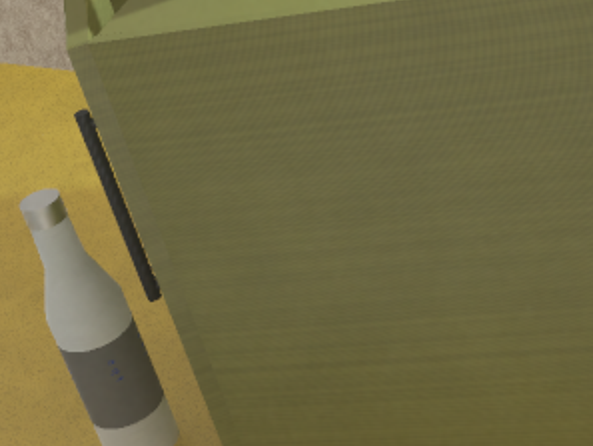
What depth would a depth sensor at the camera report for pixel (126, 163), in cm? Roughly is fine. Don't use digits.
Eighty-three centimetres.
For this image, is the bottle at pixel (98, 341) less than 80 centimetres away from the camera? (yes/no)
No.
Could you estimate how far pixel (570, 87) is from the camera, in cm? Roughly is fine. Don't use digits.
Seventy-two centimetres.
Based on this photo, what's the distance between the bottle at pixel (98, 341) and pixel (314, 285), in cm? Roughly is fine. Don't use digits.
Thirty centimetres.
